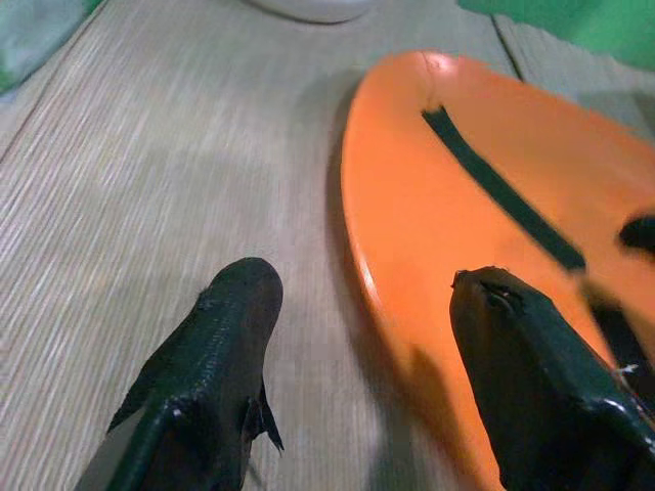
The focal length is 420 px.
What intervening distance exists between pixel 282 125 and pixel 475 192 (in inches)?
3.47

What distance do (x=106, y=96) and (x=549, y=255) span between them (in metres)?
0.185

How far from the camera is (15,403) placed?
92mm

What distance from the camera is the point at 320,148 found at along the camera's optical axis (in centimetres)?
16.6

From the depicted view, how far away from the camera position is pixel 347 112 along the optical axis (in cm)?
18.3

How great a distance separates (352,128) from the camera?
0.532 feet

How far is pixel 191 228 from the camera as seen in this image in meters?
0.129

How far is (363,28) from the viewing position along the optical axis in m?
0.227

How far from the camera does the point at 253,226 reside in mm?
136

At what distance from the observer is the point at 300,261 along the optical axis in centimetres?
13.4

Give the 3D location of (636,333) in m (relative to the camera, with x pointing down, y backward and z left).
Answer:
(0.035, -0.162, -0.119)

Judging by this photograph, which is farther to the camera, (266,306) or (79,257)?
(79,257)

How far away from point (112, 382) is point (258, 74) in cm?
13.4

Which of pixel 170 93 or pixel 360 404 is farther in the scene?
pixel 170 93

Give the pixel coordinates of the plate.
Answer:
(461, 206)

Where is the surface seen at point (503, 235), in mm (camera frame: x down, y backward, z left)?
(-4, -178, -73)

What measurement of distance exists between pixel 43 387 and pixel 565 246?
193mm
